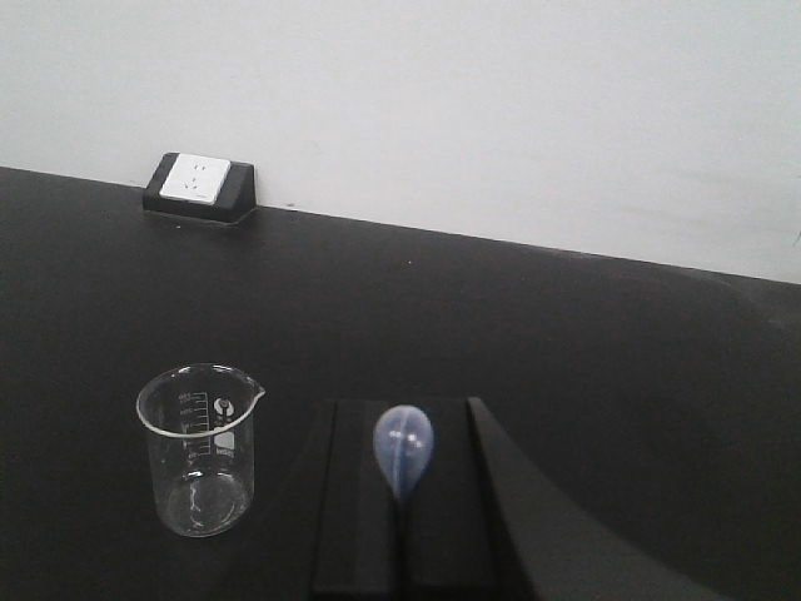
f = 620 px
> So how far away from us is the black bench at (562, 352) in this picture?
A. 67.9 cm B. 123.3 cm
A
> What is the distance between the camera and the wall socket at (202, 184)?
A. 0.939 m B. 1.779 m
A
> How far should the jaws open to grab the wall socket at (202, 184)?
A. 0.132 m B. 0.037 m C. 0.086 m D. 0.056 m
C
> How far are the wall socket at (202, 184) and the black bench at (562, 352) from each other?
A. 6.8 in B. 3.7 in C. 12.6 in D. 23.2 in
D
